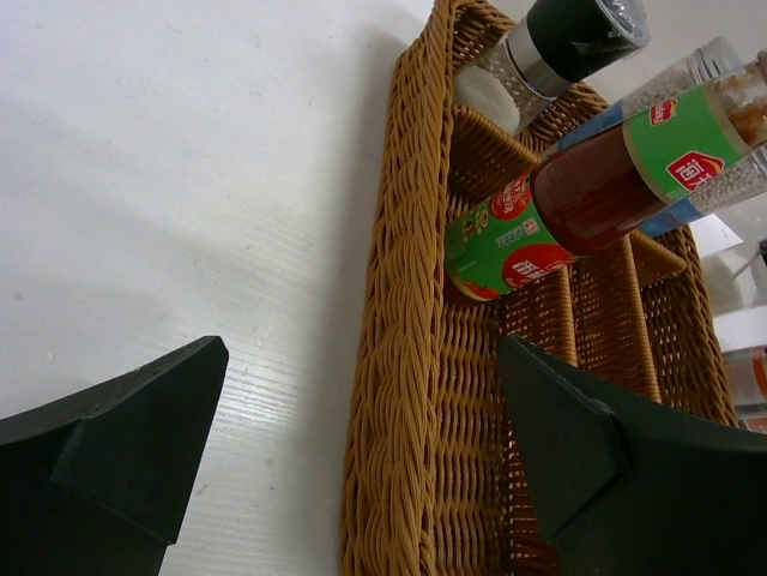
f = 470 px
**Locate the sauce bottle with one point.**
<575, 198>

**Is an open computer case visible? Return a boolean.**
False

